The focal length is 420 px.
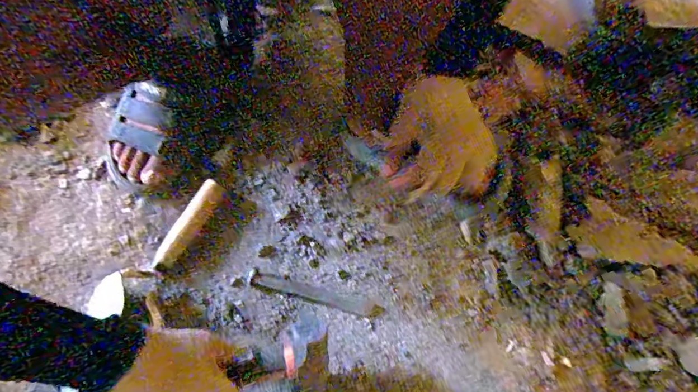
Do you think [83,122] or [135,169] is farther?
[83,122]

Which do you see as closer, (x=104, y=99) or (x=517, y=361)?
(x=517, y=361)

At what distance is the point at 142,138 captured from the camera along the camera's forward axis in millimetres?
567

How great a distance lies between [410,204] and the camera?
1.994 feet

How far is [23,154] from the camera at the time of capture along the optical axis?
598mm

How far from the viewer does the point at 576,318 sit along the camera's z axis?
0.544m

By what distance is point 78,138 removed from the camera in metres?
0.616

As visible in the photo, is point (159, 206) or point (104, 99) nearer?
point (159, 206)

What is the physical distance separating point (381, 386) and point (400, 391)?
23 mm

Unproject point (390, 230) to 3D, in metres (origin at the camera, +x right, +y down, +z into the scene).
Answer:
(0.059, 0.049, 0.597)

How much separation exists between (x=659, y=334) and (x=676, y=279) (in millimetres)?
74

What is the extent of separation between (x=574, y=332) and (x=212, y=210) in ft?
1.664

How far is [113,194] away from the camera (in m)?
0.579

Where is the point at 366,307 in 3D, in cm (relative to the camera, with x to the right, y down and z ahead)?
(2.3, 14.9, 55.9)

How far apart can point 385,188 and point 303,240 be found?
0.462ft

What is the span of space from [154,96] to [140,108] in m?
0.031

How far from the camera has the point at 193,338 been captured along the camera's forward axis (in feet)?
1.411

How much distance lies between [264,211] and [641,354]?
0.524 metres

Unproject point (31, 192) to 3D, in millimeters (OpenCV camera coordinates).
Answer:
(-440, -5, 582)

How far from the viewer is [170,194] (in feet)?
1.876

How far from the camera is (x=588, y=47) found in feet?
1.929
